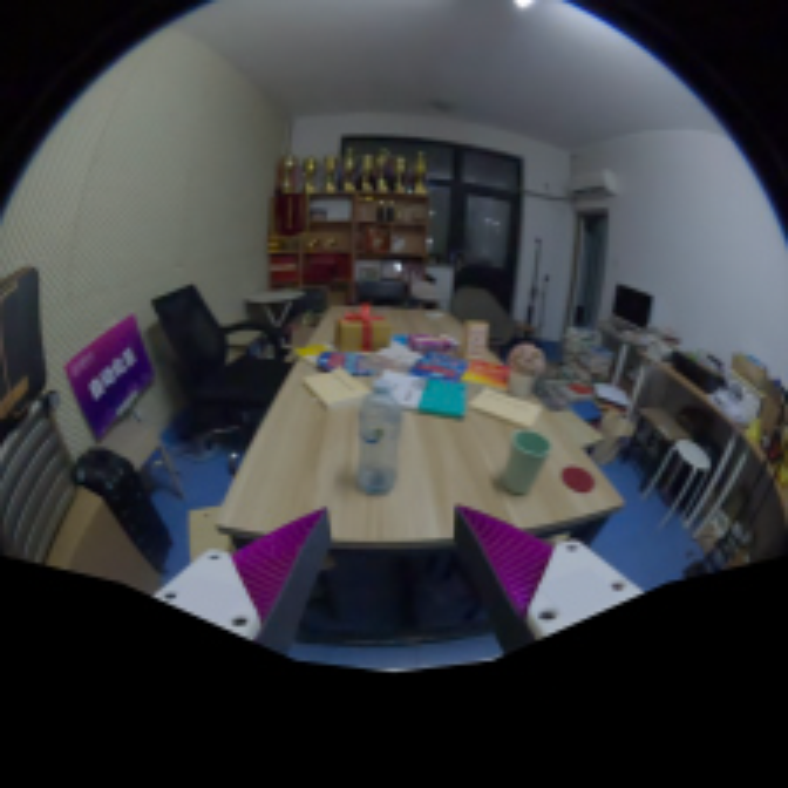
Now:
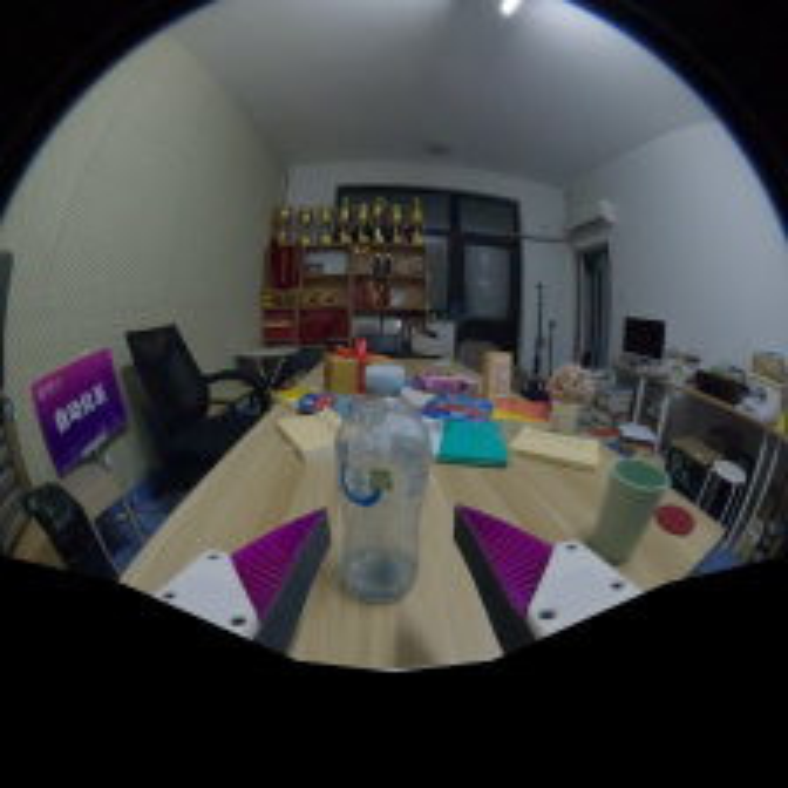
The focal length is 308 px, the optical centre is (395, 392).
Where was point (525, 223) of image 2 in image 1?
[528, 180]
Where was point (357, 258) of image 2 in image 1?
[360, 205]
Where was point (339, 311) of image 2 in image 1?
[342, 255]
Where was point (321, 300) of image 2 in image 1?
[325, 245]
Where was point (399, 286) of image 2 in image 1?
[400, 233]
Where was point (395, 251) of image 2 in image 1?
[398, 200]
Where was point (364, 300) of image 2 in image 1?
[366, 246]
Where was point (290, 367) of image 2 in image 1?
[296, 309]
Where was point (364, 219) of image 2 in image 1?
[367, 170]
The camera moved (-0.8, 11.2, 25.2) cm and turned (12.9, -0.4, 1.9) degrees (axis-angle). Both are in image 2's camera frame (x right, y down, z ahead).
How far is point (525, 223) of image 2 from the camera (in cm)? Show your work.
In image 1: (528, 180)
Lens distortion: too large to triangulate
Depth by eye ≈ 342.2 cm
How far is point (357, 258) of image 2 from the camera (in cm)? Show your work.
In image 1: (360, 205)
Lens distortion: too large to triangulate
Depth by eye ≈ 329.3 cm
